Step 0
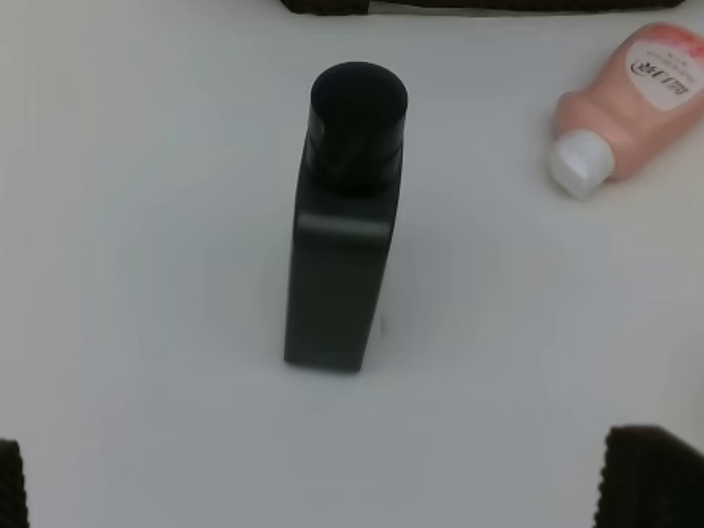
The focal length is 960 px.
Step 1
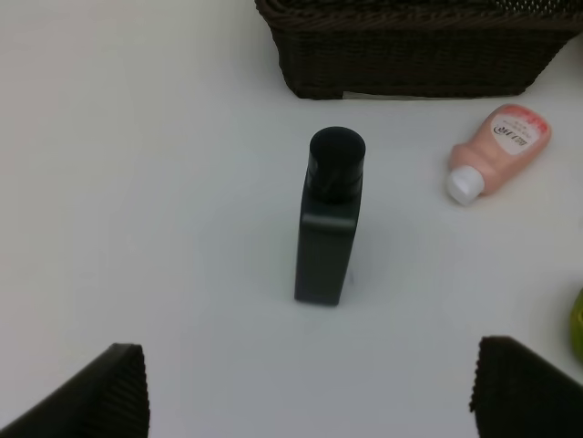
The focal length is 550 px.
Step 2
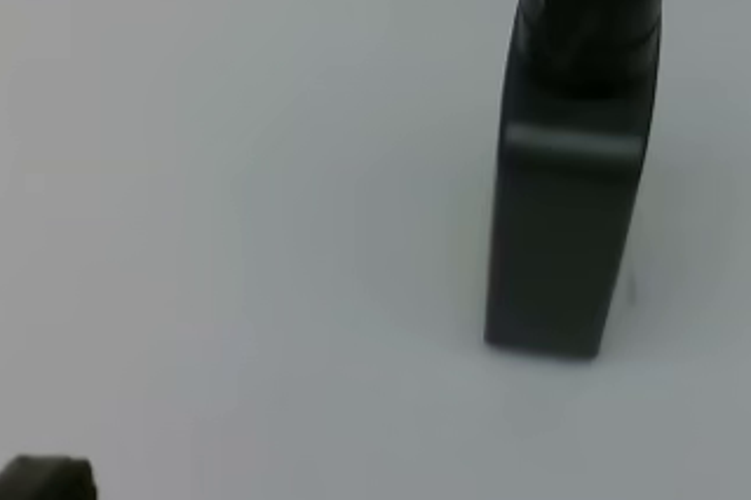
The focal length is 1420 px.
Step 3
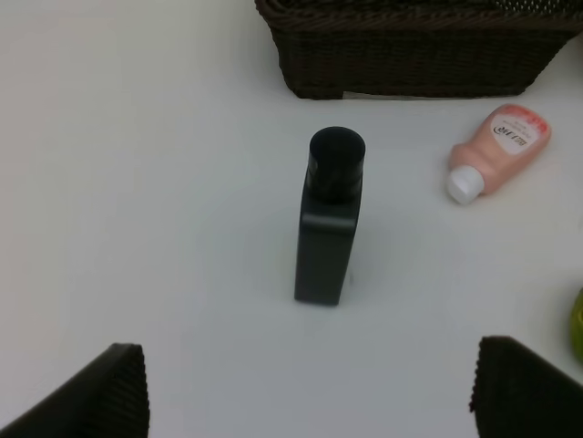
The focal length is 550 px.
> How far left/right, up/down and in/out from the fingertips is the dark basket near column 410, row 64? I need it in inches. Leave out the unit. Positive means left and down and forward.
(-4.0, -0.5, 16.0)
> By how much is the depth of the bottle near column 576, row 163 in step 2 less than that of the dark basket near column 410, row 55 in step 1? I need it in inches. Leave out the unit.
6.5
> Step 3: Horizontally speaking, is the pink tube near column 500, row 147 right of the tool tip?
Yep
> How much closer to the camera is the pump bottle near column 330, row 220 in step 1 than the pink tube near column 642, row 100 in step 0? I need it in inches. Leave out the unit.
5.8
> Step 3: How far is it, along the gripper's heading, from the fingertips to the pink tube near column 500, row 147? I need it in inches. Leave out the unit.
13.7
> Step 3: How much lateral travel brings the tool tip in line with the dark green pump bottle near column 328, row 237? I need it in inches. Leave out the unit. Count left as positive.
-0.7
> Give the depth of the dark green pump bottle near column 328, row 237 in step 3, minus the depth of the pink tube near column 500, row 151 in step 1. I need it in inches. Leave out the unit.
-5.5
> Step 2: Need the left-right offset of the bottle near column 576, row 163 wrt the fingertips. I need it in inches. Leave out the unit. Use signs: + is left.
-0.7
